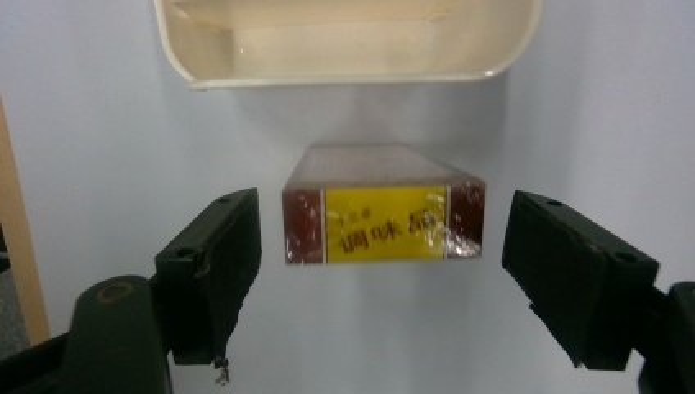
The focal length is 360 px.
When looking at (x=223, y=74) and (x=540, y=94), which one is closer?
(x=223, y=74)

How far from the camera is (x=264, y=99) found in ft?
0.692

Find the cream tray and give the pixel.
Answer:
(345,77)

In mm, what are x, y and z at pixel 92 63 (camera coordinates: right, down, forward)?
(-145, -76, 202)

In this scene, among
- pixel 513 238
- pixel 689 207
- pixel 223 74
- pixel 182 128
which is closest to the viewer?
pixel 513 238

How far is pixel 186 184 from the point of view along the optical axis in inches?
8.65

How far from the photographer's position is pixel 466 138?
8.74 inches

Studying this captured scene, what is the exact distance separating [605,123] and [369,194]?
206 mm

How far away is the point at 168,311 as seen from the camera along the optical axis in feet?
0.226

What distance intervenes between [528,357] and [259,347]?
0.639 ft

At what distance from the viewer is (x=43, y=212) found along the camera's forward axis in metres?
0.218

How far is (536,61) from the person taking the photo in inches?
8.42

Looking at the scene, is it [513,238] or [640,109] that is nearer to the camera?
[513,238]

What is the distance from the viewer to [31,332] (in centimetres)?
24.2

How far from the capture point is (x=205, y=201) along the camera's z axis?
0.223 m

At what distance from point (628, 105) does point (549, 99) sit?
2.04 inches

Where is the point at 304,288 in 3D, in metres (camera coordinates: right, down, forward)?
(-0.029, 0.061, 0.239)

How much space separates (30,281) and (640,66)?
41.3cm
